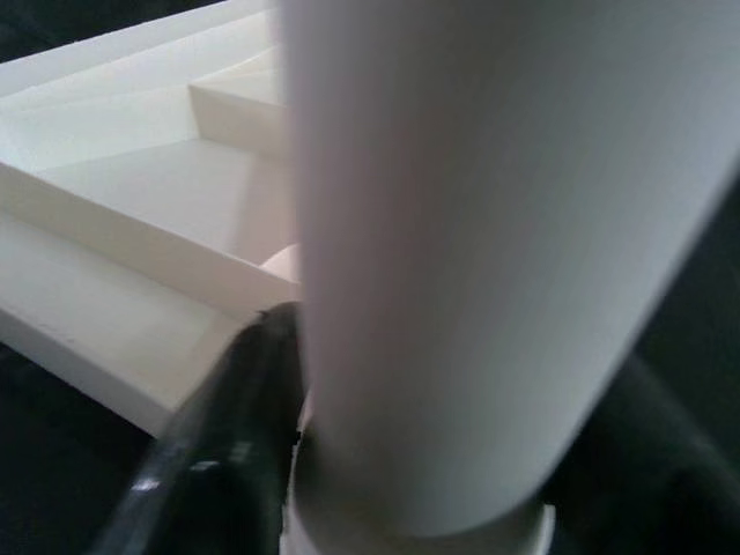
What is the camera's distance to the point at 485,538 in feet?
0.208

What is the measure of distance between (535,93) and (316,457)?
5.5 cm

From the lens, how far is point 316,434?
0.215ft

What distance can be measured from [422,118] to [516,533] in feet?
0.189

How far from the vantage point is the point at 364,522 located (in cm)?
6.4

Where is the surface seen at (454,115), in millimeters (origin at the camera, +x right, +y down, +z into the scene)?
(8, -15, 44)

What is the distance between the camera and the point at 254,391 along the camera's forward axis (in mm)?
64

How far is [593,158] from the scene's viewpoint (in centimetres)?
4.7

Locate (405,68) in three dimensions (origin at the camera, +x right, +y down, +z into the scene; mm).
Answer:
(3, -19, 44)

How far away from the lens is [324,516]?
6.9 cm

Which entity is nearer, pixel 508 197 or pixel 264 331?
pixel 508 197

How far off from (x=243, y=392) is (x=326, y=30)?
4.6cm

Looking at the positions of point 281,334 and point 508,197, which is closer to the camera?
point 508,197

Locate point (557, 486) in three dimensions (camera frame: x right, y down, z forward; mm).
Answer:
(25, 29, 62)

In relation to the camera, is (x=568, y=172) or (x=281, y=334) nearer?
(x=568, y=172)

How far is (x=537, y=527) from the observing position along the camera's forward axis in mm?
68

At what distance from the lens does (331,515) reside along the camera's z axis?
0.067 metres

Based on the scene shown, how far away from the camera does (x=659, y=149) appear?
0.048 meters

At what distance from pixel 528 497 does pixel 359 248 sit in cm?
4.1

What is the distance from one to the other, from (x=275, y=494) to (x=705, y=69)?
0.221ft
